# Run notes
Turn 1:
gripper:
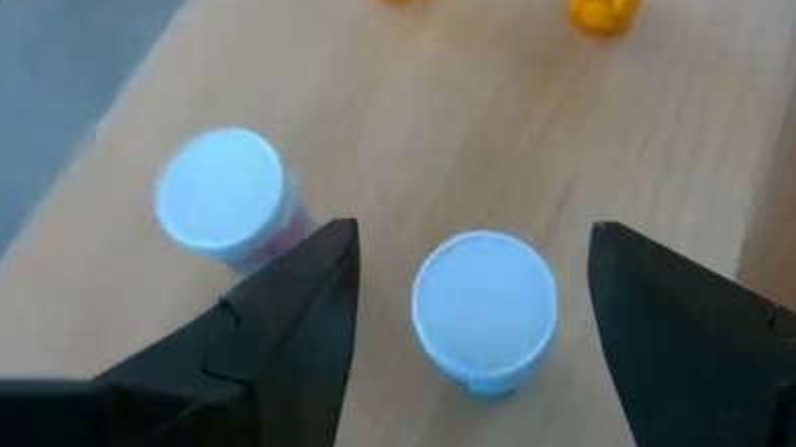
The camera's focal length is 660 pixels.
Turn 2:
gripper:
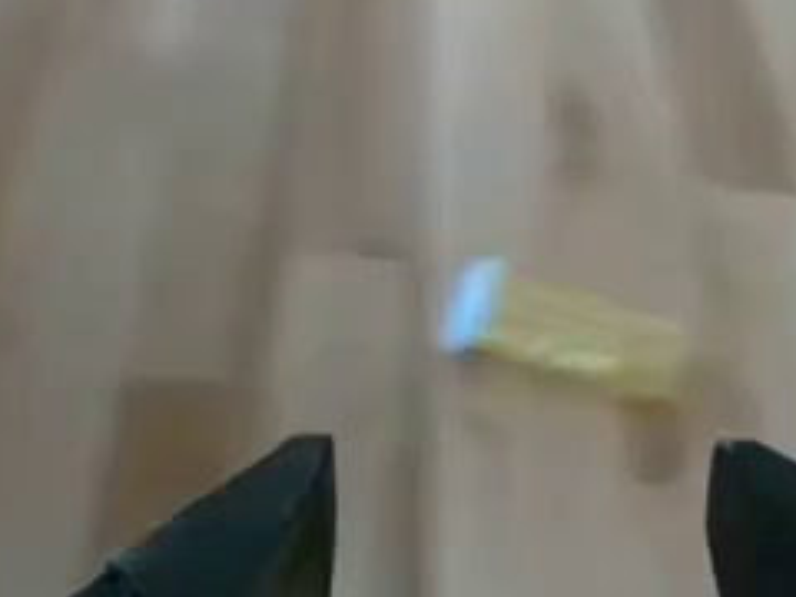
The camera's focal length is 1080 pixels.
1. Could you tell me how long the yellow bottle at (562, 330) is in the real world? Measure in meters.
Around 0.074 m
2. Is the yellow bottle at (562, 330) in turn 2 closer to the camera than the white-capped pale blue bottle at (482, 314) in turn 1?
No
